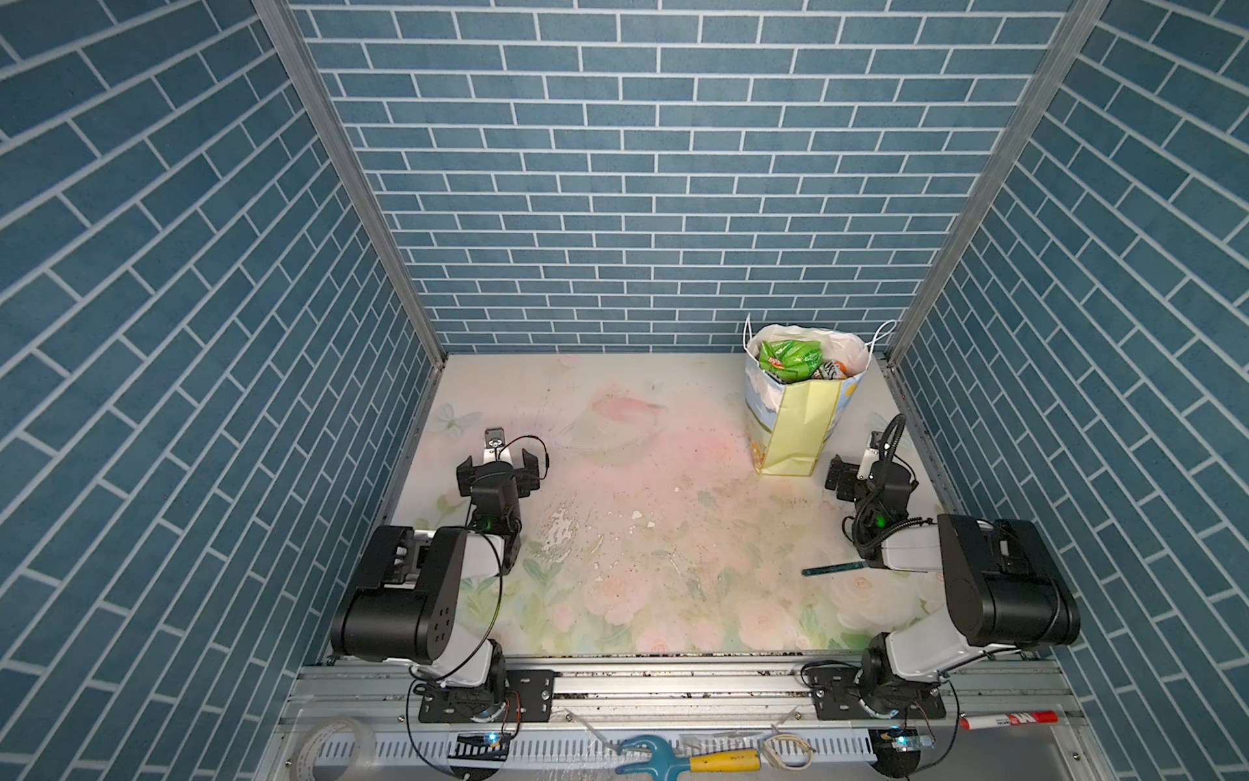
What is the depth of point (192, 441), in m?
0.593
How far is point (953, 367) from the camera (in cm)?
105.1
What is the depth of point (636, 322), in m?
1.209
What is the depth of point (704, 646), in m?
0.804
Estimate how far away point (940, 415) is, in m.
1.100
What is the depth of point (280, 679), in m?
0.736
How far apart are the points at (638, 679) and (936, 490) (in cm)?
72.1
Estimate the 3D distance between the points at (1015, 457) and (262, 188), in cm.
131.6
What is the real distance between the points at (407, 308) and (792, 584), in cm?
104.2
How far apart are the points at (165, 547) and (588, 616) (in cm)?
57.5
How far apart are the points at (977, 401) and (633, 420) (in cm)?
72.3
